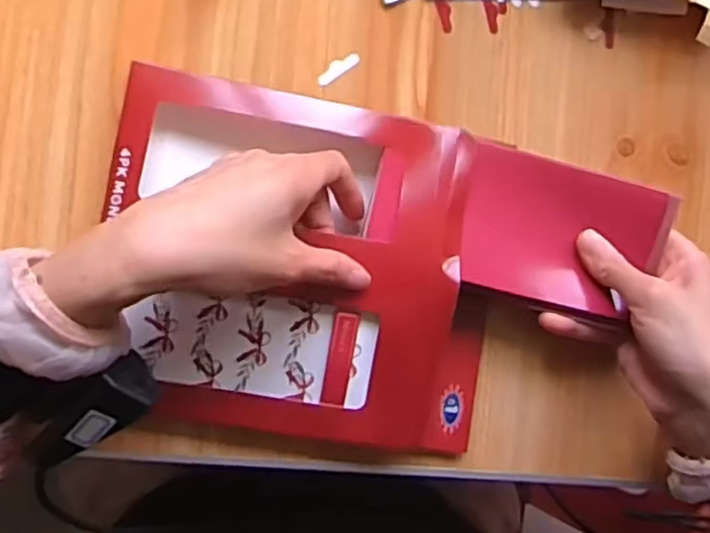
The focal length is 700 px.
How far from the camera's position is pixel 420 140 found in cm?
41.2

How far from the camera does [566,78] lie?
45.7cm

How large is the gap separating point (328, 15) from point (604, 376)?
0.948ft

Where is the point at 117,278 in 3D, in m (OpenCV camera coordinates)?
(-0.101, 0.005, 0.297)

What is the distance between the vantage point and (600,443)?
0.45m

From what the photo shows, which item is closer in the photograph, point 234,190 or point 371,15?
point 234,190

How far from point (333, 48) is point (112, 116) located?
0.14 meters

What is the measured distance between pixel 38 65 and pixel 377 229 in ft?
0.71

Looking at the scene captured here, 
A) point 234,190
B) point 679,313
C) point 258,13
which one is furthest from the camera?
point 258,13

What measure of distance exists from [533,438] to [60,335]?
292 mm

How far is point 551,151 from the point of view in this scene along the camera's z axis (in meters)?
0.45

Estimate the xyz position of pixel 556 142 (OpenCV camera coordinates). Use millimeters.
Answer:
(131, -81, 455)

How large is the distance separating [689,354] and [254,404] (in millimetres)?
239

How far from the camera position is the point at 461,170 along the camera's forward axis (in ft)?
1.35

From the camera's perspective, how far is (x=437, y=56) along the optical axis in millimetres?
444

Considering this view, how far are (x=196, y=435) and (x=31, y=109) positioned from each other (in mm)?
209

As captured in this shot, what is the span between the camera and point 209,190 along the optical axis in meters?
0.33

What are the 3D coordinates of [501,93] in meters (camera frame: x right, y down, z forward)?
(0.094, -0.111, 0.449)

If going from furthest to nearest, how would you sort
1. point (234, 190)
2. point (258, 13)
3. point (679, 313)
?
point (258, 13) → point (679, 313) → point (234, 190)

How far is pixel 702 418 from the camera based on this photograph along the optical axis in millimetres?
379

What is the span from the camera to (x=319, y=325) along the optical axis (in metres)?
0.40

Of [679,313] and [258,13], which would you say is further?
[258,13]

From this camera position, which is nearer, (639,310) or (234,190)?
(234,190)
